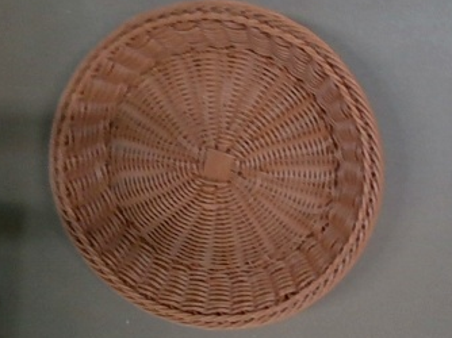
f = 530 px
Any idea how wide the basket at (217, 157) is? around 289 mm
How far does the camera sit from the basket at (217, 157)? around 494 mm
